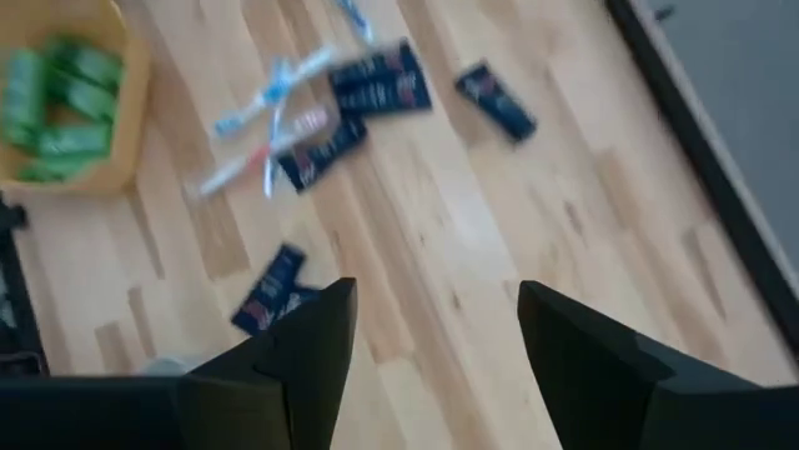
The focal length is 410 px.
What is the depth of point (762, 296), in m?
0.42
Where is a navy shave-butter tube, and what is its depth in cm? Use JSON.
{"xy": [478, 85], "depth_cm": 45.2}
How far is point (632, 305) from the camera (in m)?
0.42
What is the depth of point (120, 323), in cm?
42.6
